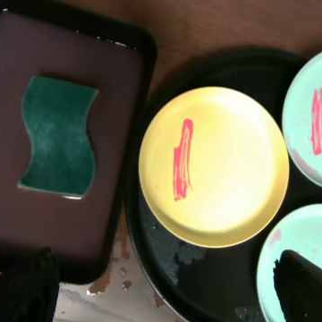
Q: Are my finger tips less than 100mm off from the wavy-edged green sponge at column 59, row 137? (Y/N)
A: N.
